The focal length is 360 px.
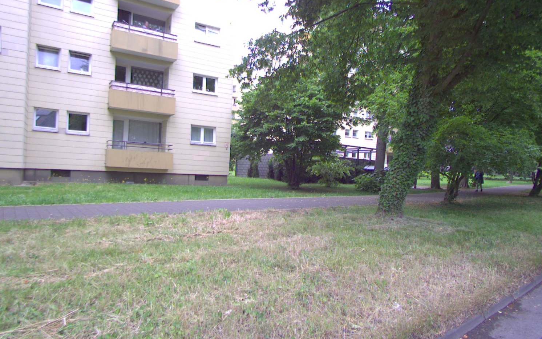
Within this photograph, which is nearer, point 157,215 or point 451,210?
point 157,215

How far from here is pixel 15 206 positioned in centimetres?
838

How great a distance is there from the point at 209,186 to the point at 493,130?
11.5 meters

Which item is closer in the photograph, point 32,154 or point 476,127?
point 476,127

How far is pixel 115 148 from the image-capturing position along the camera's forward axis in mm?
16153

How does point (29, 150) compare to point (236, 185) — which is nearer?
point (29, 150)

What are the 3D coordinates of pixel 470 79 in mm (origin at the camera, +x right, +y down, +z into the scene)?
(5059, -2208, 9480)

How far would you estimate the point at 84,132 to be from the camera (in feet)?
53.2

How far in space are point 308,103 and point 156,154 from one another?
7548 millimetres

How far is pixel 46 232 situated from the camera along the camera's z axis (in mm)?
5348

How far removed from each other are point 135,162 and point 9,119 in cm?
514

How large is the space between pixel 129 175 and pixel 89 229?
11956mm

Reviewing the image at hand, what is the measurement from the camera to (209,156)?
63.5 ft

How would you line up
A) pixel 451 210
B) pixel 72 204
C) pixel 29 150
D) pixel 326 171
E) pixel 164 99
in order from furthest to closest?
pixel 326 171 → pixel 164 99 → pixel 29 150 → pixel 451 210 → pixel 72 204

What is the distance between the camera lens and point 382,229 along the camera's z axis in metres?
7.12

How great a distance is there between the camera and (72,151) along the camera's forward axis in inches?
624

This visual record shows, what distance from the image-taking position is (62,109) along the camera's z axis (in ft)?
51.1

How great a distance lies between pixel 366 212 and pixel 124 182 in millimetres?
11649

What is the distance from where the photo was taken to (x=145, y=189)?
14123mm

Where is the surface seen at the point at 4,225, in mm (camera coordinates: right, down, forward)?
(-4351, 878, 5660)

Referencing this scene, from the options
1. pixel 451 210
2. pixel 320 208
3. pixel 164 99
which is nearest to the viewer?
pixel 320 208

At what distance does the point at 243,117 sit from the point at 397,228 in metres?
12.7

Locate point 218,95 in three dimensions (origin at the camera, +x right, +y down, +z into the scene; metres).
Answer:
(-2.87, -3.90, 19.61)
